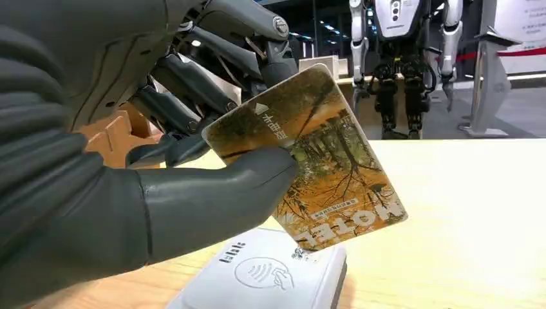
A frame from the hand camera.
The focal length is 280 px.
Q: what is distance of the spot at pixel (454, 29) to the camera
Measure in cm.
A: ~159.9cm
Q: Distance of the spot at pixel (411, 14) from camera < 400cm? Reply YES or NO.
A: YES
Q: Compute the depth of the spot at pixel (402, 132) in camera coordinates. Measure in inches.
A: ~80.0in
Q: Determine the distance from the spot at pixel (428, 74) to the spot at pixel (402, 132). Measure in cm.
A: ~43.5cm
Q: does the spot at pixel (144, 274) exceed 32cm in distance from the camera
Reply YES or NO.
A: NO
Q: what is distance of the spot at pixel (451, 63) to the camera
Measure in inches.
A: ~65.2in
